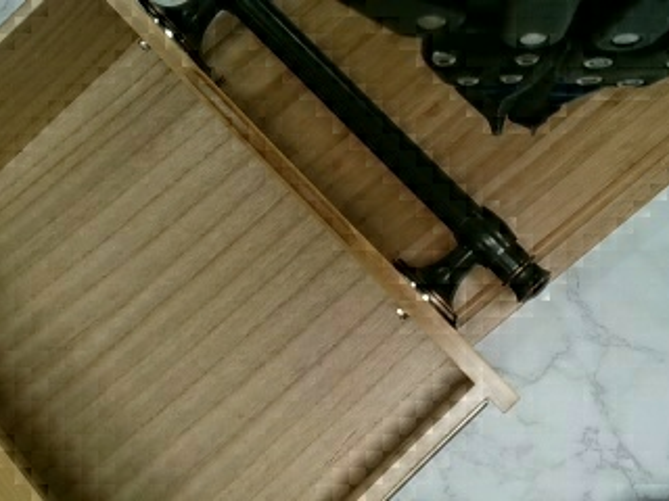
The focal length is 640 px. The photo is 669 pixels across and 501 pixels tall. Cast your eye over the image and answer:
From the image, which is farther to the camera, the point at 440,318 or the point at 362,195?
the point at 362,195

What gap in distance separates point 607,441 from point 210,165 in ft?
1.06

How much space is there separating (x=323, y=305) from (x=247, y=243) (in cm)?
6.8

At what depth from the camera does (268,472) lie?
42.8cm

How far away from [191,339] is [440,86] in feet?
0.80

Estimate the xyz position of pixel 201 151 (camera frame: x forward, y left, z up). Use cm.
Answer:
(46.3, 9.3, 7.0)

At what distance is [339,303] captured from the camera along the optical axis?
434mm

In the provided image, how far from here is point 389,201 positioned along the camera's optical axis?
43.8 cm

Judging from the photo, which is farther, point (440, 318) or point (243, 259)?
point (243, 259)

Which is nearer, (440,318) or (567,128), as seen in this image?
(440,318)

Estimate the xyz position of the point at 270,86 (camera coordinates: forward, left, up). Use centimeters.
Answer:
(46.2, 4.5, 11.7)

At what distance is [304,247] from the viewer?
44.3 cm

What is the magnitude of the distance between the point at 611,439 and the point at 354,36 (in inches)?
12.65

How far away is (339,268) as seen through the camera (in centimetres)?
43.7

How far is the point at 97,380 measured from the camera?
456mm

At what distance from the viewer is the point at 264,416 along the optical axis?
43.3cm

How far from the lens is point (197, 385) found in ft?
1.46

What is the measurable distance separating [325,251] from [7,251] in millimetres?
228

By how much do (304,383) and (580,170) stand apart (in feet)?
0.76

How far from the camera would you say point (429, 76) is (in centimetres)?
44.0

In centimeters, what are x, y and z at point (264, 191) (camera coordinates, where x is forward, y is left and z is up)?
(45.2, 4.8, 4.1)
